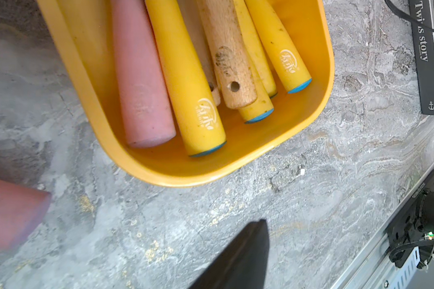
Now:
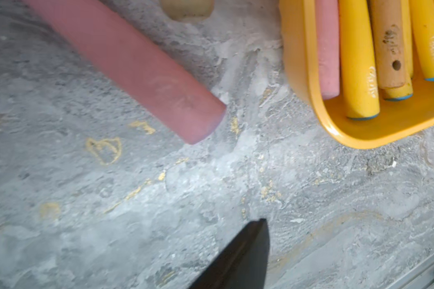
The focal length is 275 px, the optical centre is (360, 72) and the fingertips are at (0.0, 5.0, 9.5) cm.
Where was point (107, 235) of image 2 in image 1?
out of view
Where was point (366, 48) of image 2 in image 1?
[190, 81]
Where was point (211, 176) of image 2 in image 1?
[71, 265]
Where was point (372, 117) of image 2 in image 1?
[217, 147]
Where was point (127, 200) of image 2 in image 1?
out of view
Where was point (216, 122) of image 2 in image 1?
[35, 215]
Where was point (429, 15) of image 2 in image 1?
[274, 31]
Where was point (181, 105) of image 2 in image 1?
out of view
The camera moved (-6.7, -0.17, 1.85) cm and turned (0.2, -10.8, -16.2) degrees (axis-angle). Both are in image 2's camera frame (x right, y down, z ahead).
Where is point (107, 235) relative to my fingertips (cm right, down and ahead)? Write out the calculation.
Same point in image 1: out of view, so can't triangulate
Depth by eye ≈ 14.9 cm
Right of the camera ≈ -13.8 cm
Down from the camera ≈ 8.3 cm
Offset = (right, down, depth) − fingertips = (-13.8, 8.3, 14.9) − (0.0, 5.0, 9.5) = (-13.8, 3.3, 5.4) cm
Between the fingers? no
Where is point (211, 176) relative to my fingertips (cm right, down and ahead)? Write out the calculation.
Same point in image 1: (71, 265)
Lens distortion: small
With the camera's turn undone = (71, 265) rotated by (-0.2, 10.8, 16.2) degrees = (129, 167)
Parallax in x = 129 − 211 = -82 px
Pixels from centre = 129 − 360 = -231 px
Depth = (focal length × move right − pixels from centre × move ahead) ÷ parallax = (275 × (-6.7) − (-231) × 1.85) ÷ (-82) = (-1842.5 − (-427.35)) ÷ (-82) = -1415.15 ÷ (-82) = 17.3 cm
Right of the camera ≈ -9.4 cm
Down from the camera ≈ 6.0 cm
Offset = (right, down, depth) − fingertips = (-9.4, 6.0, 17.3) − (0.0, 5.0, 9.5) = (-9.4, 1.0, 7.8) cm
Between the fingers? no
